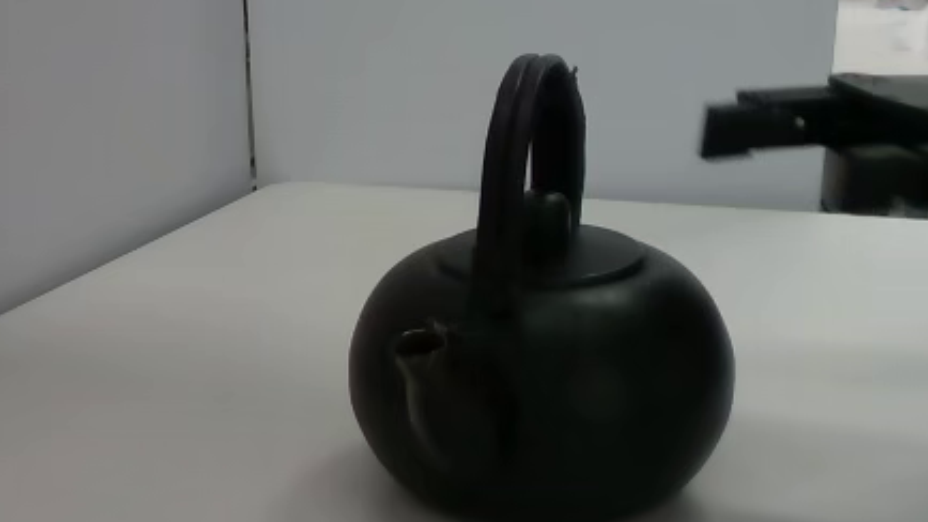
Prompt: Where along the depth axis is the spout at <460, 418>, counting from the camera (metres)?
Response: 0.405 metres.

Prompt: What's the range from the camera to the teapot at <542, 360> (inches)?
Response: 16.1 inches.

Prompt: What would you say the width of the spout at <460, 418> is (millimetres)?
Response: 31 millimetres.

